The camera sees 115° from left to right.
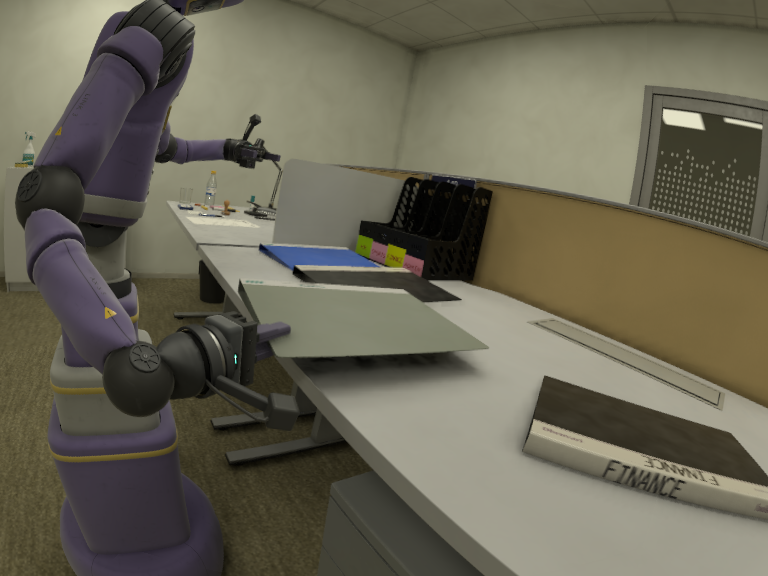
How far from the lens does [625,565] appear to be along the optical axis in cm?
19.8

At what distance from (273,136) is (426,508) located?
11.316 ft

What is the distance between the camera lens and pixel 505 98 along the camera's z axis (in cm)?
287.1

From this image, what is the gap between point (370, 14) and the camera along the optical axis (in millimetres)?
2947

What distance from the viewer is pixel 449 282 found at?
3.793ft

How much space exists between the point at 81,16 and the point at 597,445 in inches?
149.12

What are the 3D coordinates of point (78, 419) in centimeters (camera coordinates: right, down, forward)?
(-51.5, 22.1, 47.3)

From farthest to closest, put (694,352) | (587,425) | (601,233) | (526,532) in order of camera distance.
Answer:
1. (601,233)
2. (694,352)
3. (587,425)
4. (526,532)

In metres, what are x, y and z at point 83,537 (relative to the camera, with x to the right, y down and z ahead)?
(-0.658, 0.547, 0.524)

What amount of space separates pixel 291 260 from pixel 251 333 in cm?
65.0

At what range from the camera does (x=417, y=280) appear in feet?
3.33

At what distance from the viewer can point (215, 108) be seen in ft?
9.13

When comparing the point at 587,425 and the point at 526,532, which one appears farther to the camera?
the point at 587,425

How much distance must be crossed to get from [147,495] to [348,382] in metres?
0.51

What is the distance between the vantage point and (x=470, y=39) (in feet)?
10.20

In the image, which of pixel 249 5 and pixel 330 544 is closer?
pixel 330 544

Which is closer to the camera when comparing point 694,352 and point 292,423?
point 292,423

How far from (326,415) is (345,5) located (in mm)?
3639

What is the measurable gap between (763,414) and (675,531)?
579 millimetres

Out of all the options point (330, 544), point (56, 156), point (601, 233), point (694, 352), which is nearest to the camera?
point (56, 156)

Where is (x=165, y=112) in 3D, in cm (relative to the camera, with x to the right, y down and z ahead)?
(-32.1, -25.8, 45.8)

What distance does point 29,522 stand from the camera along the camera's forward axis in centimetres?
60.0

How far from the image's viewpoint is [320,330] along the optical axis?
461 millimetres
